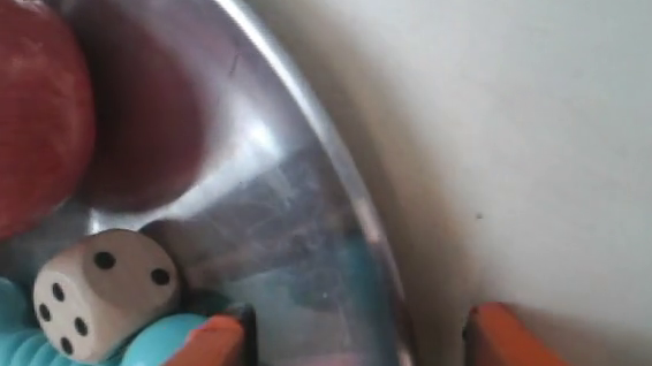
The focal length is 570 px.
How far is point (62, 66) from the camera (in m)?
0.14
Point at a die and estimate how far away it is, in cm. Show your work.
Pixel: (113, 282)
Opposite edges: (71, 247), (134, 332)
Size in pixels = √((134 − 71)² + (332 − 247)²) = 106 px
Actual size ≈ 2.6 cm
Distance from the camera = focal length × actual size / size in pixels = 570 × 2.6 / 106 = 14.0 cm
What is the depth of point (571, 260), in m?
0.11
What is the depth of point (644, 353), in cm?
10.5
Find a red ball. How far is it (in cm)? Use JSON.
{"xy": [47, 112], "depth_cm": 13.7}
